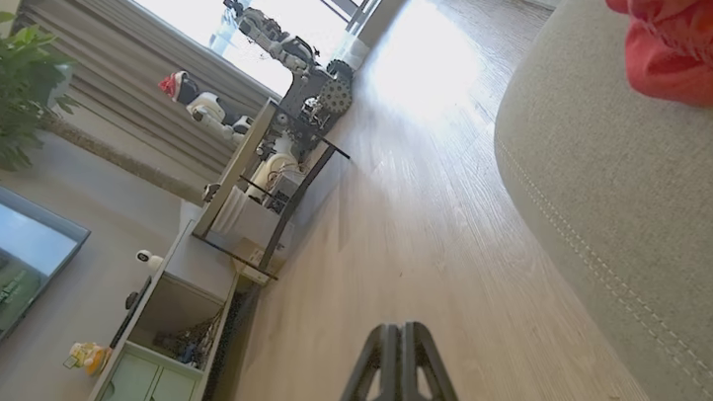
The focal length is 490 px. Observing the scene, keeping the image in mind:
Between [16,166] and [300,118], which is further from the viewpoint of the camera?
[300,118]

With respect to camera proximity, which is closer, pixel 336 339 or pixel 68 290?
pixel 336 339

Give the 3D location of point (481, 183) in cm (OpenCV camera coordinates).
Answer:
(29.4, -3.9, 114.1)

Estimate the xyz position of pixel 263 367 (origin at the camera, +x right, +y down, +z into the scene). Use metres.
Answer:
(-0.365, 0.659, 1.894)

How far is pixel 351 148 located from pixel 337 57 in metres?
1.270

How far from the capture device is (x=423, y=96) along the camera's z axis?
1.918 metres

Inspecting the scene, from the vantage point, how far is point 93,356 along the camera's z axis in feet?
6.649

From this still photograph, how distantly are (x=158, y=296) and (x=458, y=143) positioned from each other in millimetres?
1625

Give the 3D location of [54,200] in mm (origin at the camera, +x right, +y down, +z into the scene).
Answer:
(-1607, 13, 2757)

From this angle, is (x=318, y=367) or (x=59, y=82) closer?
(x=318, y=367)

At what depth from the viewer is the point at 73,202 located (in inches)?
110.61

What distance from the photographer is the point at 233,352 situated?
2.465 metres

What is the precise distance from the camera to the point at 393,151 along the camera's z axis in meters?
1.872

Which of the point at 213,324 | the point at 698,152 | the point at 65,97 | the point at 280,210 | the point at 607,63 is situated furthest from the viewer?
the point at 65,97

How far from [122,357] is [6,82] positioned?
1943 mm

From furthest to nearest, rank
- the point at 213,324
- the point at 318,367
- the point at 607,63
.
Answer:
the point at 213,324, the point at 318,367, the point at 607,63

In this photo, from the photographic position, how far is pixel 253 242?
2.443 m

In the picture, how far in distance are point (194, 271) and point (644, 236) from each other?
2314mm

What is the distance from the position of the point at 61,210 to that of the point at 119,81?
126.7 cm

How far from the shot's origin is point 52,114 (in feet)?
9.855

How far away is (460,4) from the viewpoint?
2.125 m

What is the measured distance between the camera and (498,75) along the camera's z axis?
4.564 feet

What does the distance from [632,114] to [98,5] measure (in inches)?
155.88
